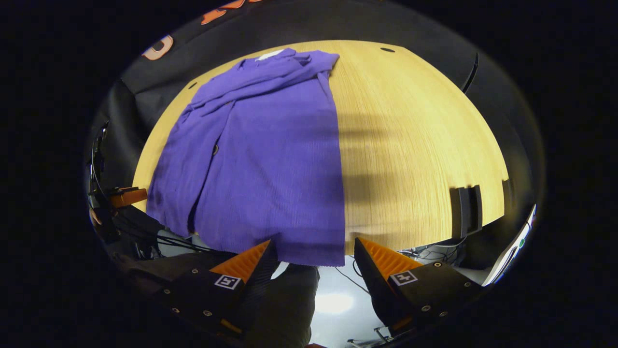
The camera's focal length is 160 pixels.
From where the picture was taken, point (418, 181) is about 0.147 metres away.
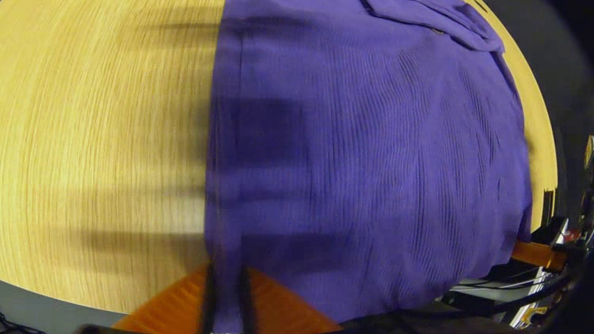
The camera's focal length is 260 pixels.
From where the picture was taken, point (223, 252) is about 0.135 metres away.
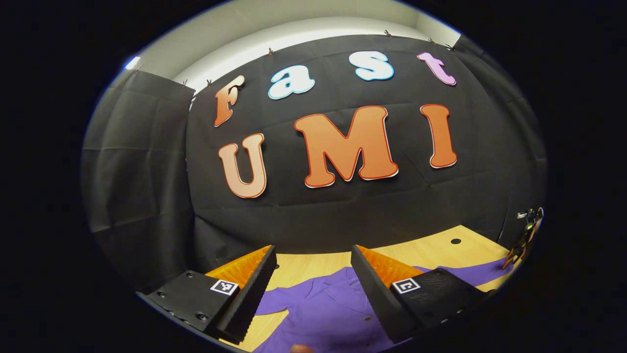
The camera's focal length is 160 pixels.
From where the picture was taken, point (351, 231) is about 0.670 metres away.
